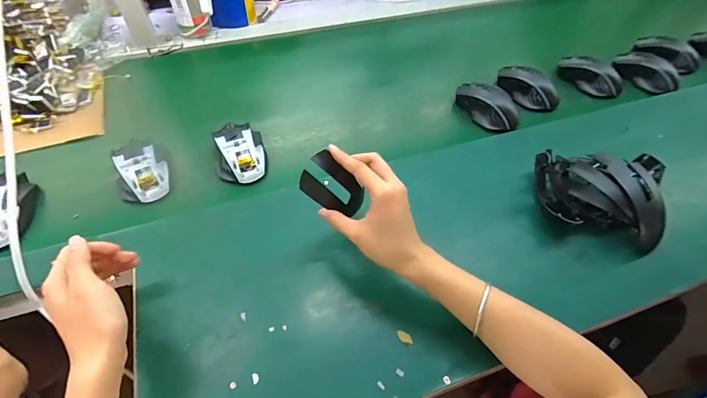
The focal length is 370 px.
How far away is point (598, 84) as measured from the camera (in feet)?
2.181

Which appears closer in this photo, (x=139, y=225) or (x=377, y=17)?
(x=139, y=225)

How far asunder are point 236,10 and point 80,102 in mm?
341

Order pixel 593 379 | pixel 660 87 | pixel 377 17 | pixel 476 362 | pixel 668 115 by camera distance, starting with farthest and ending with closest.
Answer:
pixel 377 17 > pixel 660 87 > pixel 668 115 > pixel 476 362 > pixel 593 379

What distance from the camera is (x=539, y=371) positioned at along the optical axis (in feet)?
1.152

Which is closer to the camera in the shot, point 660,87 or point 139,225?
point 139,225

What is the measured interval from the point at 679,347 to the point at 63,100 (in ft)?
5.997

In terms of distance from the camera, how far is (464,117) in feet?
2.065

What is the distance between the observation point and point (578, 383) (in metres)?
0.339

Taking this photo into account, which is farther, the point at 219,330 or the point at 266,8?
the point at 266,8

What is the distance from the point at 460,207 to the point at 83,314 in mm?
548

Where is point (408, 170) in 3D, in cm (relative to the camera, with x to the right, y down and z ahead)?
(10.9, -5.6, 73.1)

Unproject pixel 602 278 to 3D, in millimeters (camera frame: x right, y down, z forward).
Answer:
(320, 102, 471)

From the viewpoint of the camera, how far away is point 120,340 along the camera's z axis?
12.14 inches

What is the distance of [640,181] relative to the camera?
45.9 centimetres

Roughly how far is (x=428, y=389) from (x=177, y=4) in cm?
75.3

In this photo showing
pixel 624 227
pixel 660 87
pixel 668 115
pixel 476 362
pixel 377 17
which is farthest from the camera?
pixel 377 17

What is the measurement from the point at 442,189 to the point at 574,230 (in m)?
0.246

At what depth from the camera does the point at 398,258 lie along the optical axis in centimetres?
36.8

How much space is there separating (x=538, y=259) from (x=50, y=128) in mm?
769

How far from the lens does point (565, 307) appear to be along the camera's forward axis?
1.725ft

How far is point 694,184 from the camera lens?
0.542 metres

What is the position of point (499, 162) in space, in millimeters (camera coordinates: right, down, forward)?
(240, -60, 602)
